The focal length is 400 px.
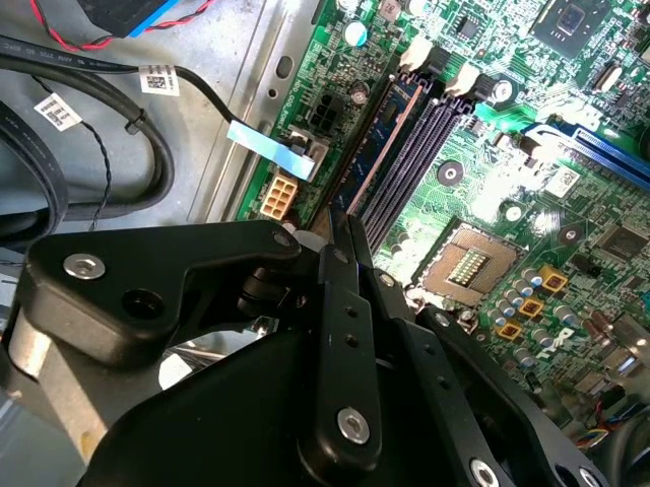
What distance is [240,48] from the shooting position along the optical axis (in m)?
0.166

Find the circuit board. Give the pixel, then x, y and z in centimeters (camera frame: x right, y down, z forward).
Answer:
(508, 194), at (8.7, -2.3, 19.0)

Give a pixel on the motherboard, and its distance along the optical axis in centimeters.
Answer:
(538, 172), 18.5 centimeters

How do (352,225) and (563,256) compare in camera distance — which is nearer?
(352,225)

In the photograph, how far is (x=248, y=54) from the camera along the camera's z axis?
0.167 meters

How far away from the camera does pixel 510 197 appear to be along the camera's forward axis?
19.1 cm

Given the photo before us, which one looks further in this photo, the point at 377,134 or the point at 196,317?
the point at 377,134

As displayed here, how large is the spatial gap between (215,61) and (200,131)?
31 mm

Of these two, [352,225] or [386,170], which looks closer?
[352,225]

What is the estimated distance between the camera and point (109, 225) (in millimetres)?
203

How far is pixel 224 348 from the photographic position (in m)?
0.242

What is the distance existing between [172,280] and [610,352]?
266mm

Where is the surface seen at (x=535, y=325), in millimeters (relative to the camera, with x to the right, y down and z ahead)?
(123, 48, 232)

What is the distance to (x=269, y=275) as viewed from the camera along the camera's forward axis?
0.105m

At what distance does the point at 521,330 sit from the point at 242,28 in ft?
0.678

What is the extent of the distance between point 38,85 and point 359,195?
138 millimetres

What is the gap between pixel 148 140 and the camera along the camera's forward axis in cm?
18.2

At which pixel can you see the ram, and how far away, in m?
(376, 137), 0.150 m

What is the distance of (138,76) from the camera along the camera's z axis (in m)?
0.168

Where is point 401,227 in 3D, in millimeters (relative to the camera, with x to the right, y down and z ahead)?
(38, -7, 196)
